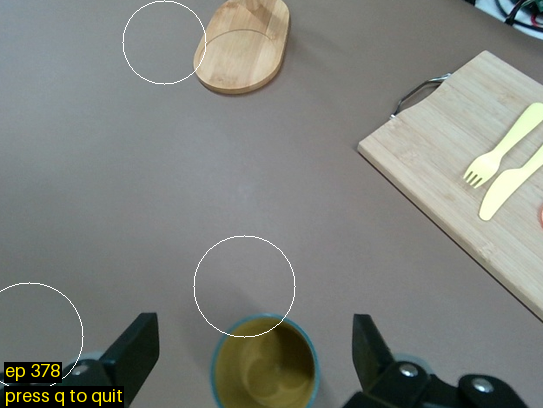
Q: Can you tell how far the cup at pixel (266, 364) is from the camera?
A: Roughly 32.8 cm
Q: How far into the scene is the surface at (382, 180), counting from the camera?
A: Roughly 41.0 cm
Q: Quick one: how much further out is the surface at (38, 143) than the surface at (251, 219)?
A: Roughly 8.7 cm
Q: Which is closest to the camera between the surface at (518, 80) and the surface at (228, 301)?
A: The surface at (228, 301)
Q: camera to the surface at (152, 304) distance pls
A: Roughly 37.4 cm
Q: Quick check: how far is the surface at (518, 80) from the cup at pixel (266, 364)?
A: Roughly 47.1 cm
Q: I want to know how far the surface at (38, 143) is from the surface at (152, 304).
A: Roughly 31.2 cm
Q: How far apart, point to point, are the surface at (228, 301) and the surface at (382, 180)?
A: Roughly 23.2 cm
